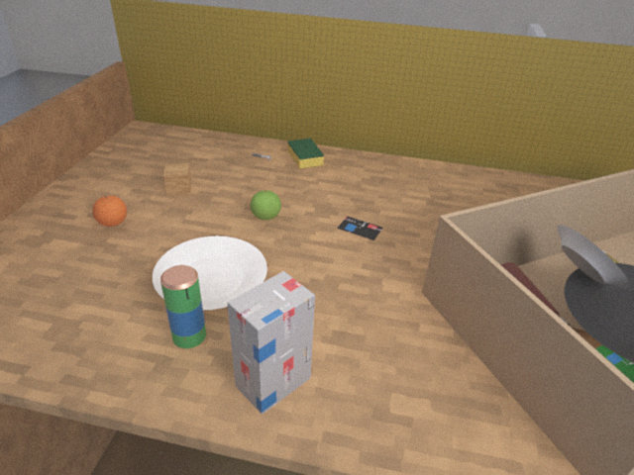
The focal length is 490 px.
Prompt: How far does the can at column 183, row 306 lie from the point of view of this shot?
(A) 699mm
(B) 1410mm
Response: A

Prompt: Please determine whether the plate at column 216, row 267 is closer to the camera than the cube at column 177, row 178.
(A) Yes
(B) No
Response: A

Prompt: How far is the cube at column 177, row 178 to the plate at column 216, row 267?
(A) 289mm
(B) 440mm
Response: A

